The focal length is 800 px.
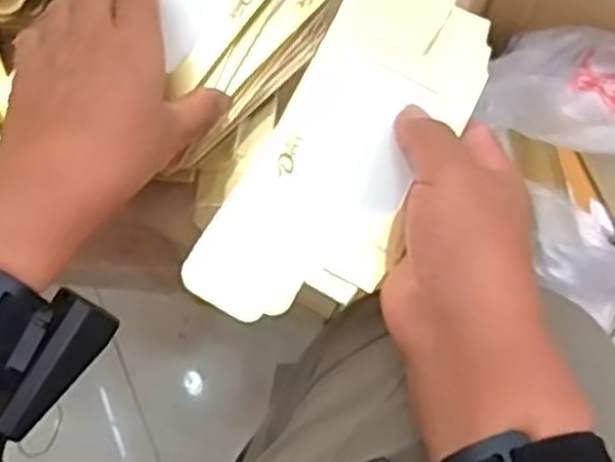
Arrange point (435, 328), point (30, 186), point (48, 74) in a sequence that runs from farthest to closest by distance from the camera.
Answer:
1. point (48, 74)
2. point (30, 186)
3. point (435, 328)

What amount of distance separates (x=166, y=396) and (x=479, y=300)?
55.7 cm

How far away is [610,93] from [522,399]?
1.210 feet

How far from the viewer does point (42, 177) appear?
0.360 m

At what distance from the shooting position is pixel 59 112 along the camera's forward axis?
0.381m

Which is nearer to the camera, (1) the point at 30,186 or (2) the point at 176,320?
(1) the point at 30,186

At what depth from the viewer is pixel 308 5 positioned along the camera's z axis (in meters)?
0.492

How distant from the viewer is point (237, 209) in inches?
15.08

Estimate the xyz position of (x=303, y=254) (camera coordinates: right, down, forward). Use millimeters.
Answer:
(-2, 11, 379)

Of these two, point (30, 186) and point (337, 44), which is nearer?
point (30, 186)

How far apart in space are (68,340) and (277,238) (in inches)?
4.20

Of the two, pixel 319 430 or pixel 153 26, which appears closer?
pixel 319 430

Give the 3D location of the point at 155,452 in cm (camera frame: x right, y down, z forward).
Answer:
(-14.7, 21.3, 79.1)

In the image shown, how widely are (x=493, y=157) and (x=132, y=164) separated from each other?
0.561ft

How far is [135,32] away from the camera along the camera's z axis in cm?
41.1

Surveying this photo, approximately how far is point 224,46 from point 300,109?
0.106m

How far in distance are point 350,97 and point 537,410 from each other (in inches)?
7.16

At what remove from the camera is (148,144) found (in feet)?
1.285

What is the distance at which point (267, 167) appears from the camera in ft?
1.269

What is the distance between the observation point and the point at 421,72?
400 millimetres

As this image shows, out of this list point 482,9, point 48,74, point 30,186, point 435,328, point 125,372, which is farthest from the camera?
point 125,372

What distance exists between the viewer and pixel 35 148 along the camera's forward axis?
1.219 feet

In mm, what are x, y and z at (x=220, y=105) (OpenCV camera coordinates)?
(-49, -72, 456)
